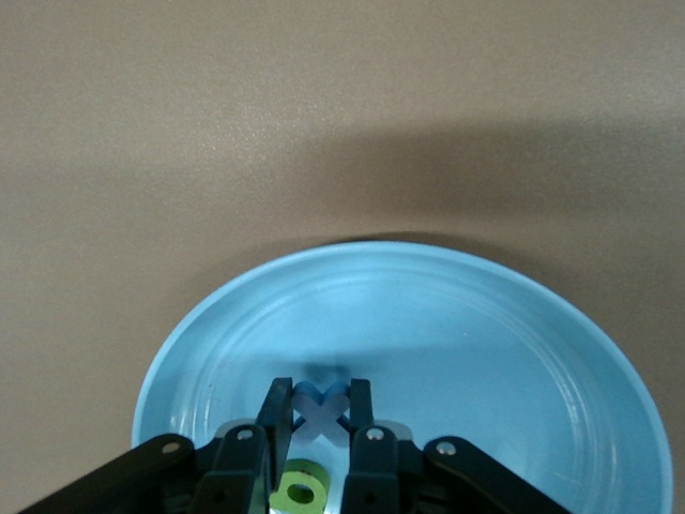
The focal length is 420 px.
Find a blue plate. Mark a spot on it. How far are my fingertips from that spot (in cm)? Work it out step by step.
Where the fingertips would meet: at (319, 418), depth ≈ 16.4 cm
Blue plate: at (469, 350), depth ≈ 15.9 cm
Forward = object depth − fingertip depth = 15.9 − 16.4 = -0.5 cm
Right of the fingertips ≈ 5.8 cm
Down from the fingertips ≈ -2.8 cm
Total distance = √(forward² + right² + down²) = √((-0.5)² + 5.8² + (-2.8)²) = 6.5 cm
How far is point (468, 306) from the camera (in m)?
0.151
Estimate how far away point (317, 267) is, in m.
0.144
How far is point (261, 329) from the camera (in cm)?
16.5
